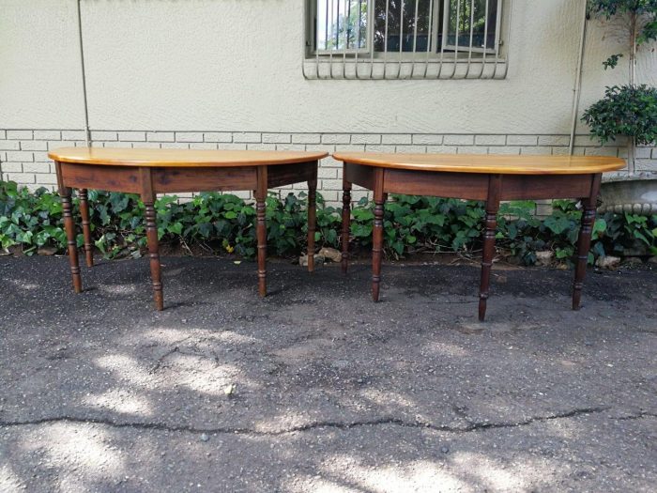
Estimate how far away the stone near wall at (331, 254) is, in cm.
421.9
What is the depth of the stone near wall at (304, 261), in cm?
417.2
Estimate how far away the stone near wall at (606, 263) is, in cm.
405.5
